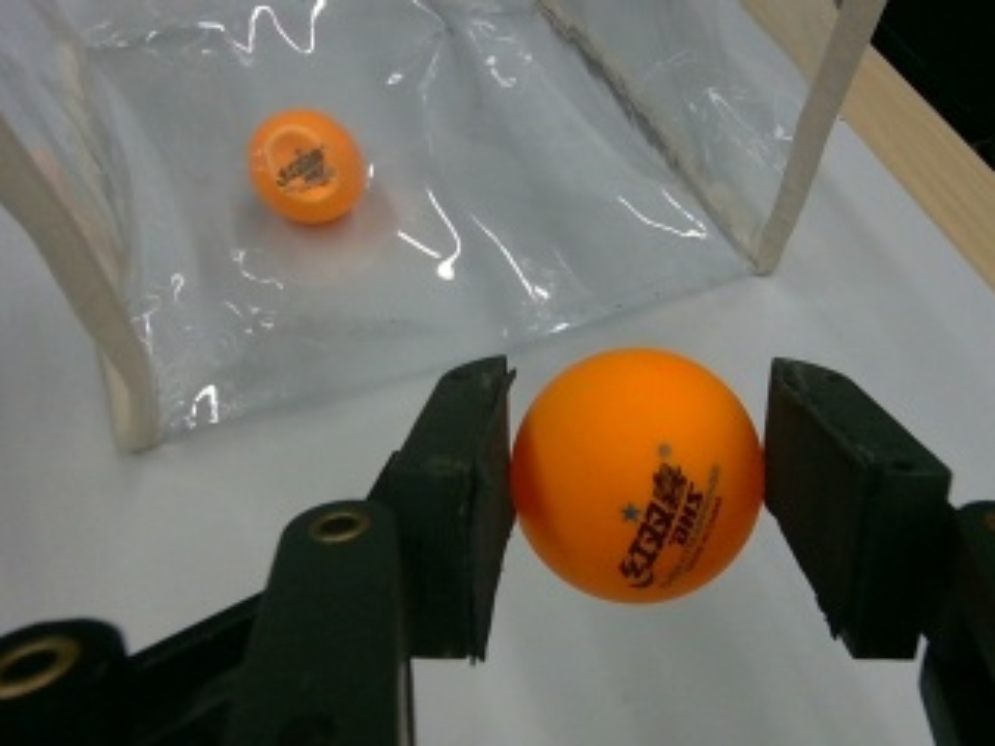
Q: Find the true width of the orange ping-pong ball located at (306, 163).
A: approximately 39 mm
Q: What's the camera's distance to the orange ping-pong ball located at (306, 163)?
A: approximately 238 mm
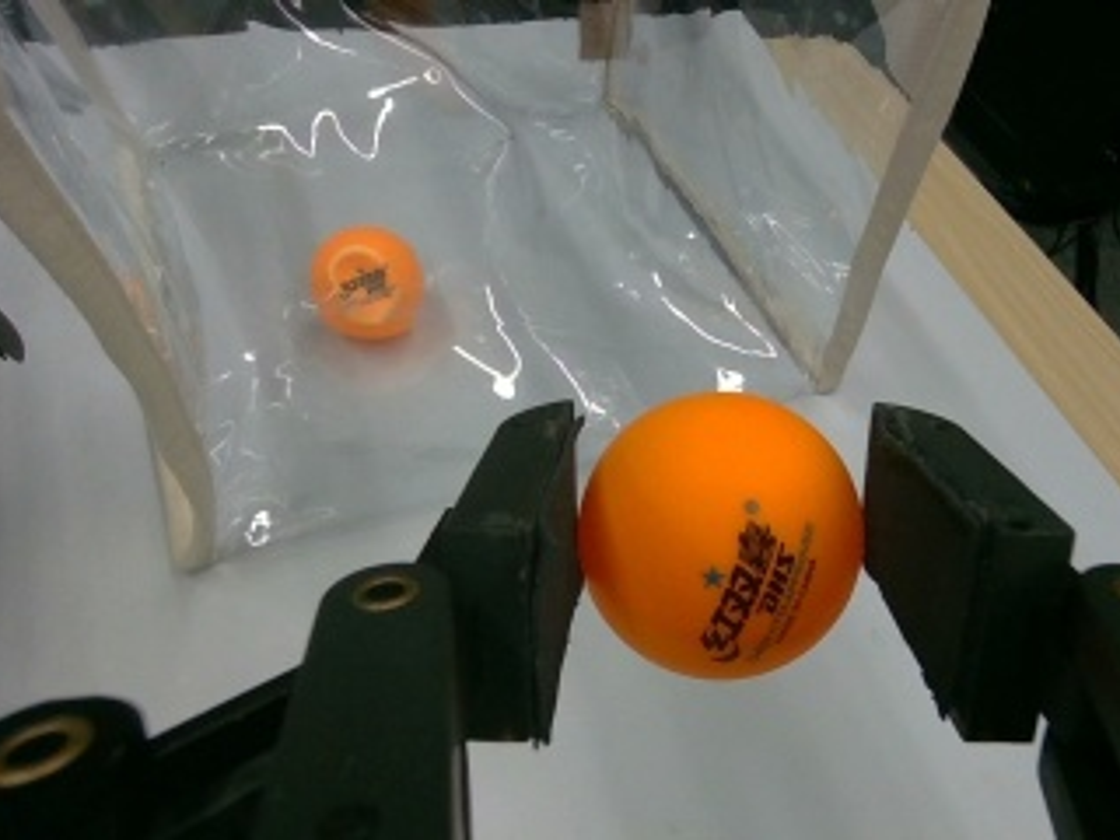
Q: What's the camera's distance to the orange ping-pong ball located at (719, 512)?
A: approximately 76 mm
